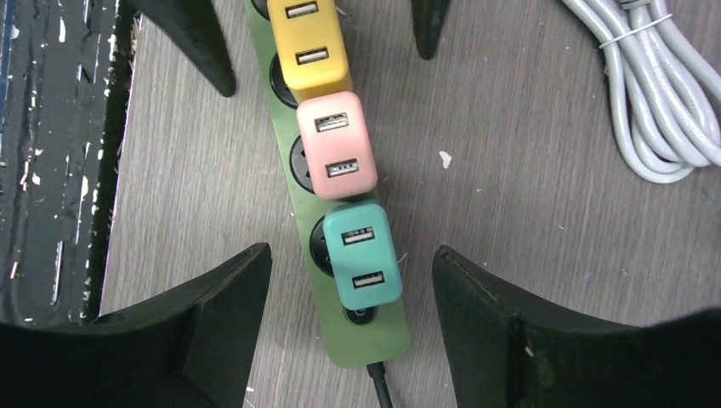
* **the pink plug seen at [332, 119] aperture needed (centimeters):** 2.5
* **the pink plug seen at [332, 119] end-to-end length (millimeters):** 40
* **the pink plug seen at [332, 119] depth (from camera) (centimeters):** 14.2
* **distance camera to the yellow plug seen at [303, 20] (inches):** 5.5
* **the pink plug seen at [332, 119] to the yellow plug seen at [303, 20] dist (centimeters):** 3.8
